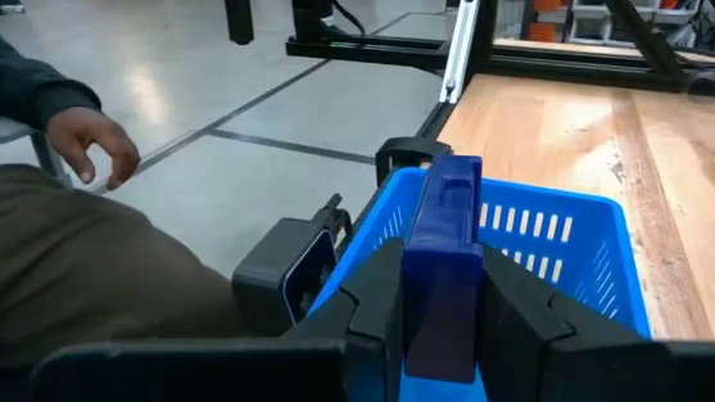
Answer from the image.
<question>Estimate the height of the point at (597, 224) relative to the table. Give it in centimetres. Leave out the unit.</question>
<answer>4.9</answer>
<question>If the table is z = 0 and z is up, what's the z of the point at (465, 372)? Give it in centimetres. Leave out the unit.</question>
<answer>9.2</answer>
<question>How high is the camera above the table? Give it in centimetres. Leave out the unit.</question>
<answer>17.3</answer>
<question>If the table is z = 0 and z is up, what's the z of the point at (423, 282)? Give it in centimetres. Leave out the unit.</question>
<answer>11.0</answer>
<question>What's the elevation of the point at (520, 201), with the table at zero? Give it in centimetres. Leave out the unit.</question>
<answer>5.2</answer>
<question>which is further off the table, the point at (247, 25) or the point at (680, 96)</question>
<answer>point at (247, 25)</answer>
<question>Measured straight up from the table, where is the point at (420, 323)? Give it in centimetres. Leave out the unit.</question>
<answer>10.2</answer>
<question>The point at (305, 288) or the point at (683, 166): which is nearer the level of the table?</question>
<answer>point at (683, 166)</answer>
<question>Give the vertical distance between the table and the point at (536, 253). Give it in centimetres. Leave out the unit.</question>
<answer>2.8</answer>
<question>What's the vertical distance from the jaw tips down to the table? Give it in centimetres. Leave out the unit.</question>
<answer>9.8</answer>
